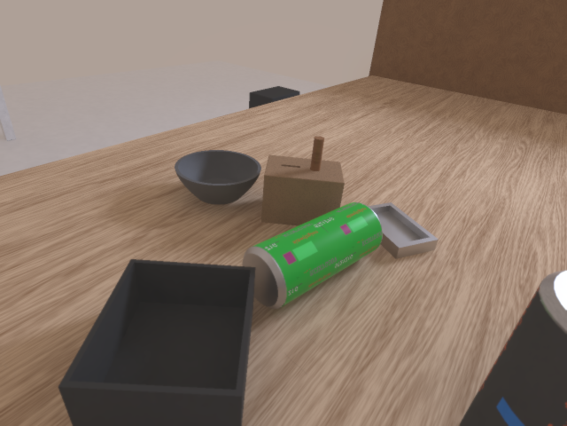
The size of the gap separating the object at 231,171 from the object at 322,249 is 10 cm.
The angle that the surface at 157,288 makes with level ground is 90 degrees.
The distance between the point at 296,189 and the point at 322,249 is 11 cm.
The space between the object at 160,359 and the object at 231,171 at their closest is 14 cm.
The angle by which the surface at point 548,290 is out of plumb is 45 degrees.
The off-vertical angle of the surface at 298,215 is 0 degrees.
